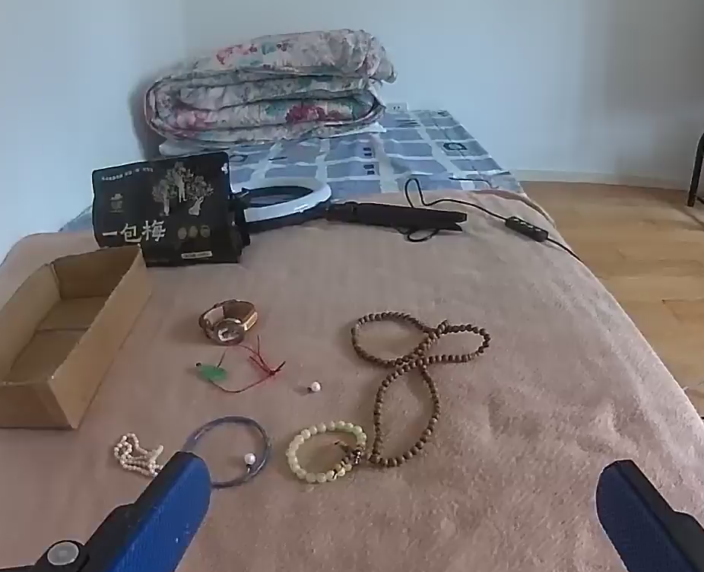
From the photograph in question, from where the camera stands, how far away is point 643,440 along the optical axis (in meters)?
0.312

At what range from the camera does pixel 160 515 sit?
8.2 cm

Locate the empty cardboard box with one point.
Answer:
[50,344]

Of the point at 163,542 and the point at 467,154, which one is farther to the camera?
the point at 467,154

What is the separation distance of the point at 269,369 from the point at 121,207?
386 millimetres

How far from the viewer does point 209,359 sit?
45.2 centimetres

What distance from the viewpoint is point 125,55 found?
1171 mm

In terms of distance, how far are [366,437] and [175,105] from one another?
125.9 centimetres

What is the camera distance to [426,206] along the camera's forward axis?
75.2cm

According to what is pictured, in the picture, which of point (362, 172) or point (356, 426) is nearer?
point (356, 426)

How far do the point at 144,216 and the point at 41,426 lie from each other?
35.1cm

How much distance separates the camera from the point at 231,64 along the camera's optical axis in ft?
3.975

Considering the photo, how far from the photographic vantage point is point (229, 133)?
132.7cm

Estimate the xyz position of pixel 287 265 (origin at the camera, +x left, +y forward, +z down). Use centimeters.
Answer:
(8.5, 61.6, -2.8)

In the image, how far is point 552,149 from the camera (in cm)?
181.2

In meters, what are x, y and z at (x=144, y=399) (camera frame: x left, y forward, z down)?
(0.199, 0.404, 0.103)

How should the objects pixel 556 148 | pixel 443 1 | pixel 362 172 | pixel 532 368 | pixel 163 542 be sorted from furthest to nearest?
pixel 556 148 > pixel 443 1 > pixel 362 172 > pixel 532 368 > pixel 163 542

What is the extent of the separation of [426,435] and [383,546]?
98 millimetres
